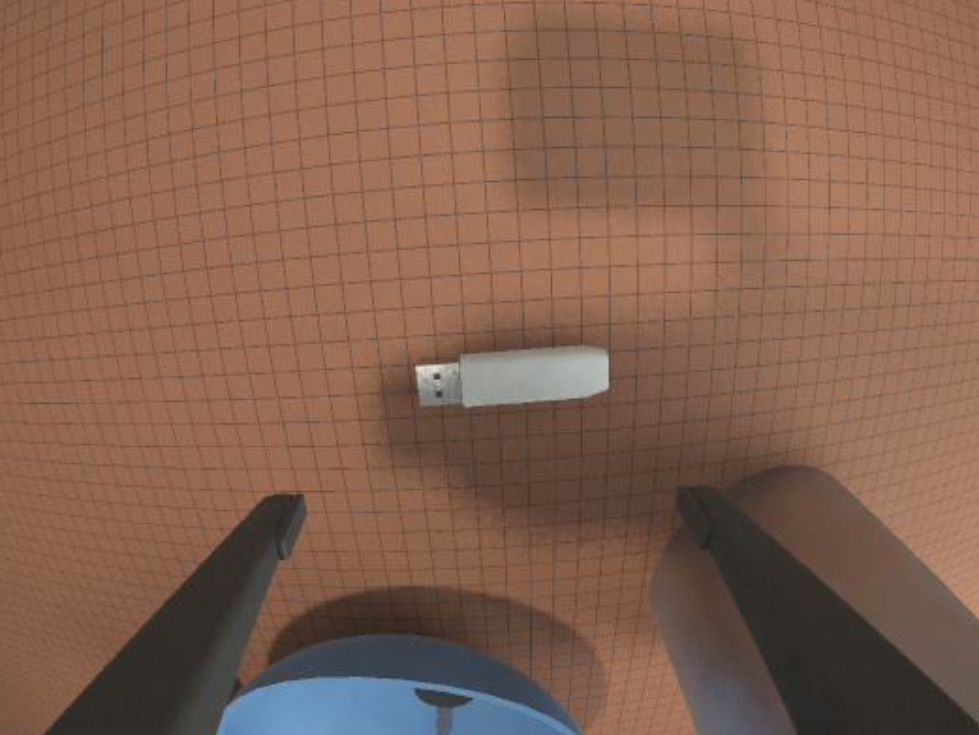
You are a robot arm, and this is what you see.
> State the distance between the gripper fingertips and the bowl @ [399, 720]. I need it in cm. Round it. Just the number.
17
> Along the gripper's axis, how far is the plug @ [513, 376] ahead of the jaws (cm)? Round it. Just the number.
5
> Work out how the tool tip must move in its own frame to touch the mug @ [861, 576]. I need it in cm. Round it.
right 10, down 3, back 0
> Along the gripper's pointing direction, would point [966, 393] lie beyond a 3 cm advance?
yep
